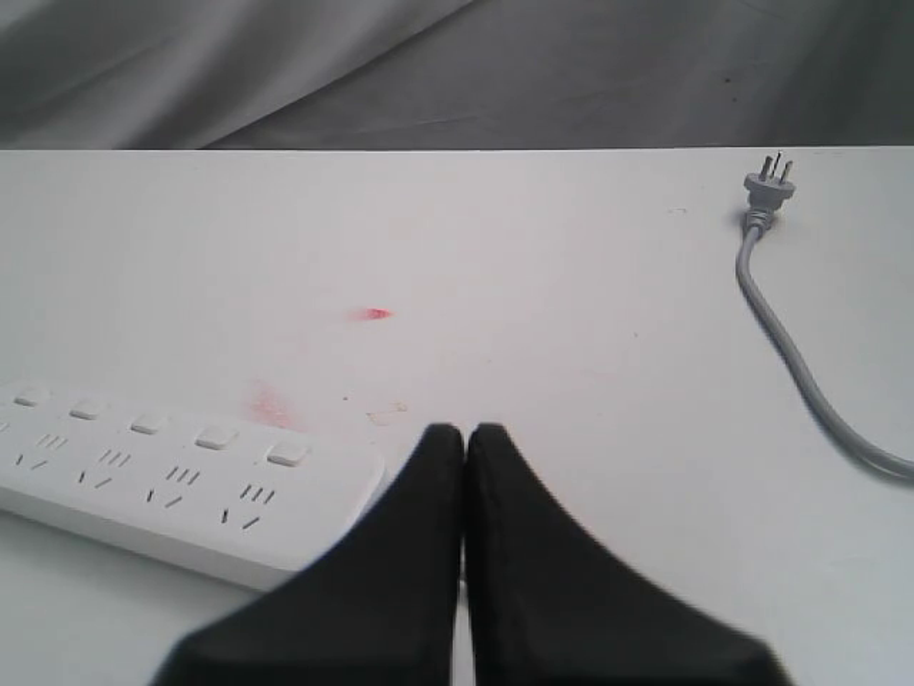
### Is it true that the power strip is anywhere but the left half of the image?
No

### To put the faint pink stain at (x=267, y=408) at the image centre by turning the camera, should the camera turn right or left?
Left

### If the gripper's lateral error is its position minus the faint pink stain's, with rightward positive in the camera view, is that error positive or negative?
Positive

